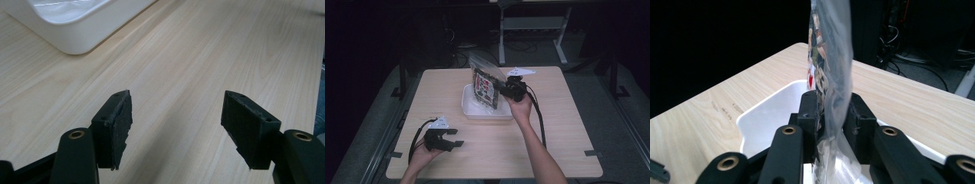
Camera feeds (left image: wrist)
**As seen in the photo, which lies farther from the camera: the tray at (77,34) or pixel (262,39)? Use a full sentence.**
Comparing pixel (262,39) and the tray at (77,34), the more distant object is pixel (262,39).

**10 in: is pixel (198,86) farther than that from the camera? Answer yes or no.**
no

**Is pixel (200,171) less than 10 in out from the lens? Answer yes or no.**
yes

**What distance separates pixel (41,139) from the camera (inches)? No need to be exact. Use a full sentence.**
Pixel (41,139) appears at a camera distance of 5 in.

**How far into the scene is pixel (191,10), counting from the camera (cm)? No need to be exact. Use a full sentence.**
From the viewpoint of this photo, pixel (191,10) is 25 cm away.

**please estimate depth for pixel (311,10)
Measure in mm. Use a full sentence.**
The estimated depth of pixel (311,10) from the camera is 290 mm.

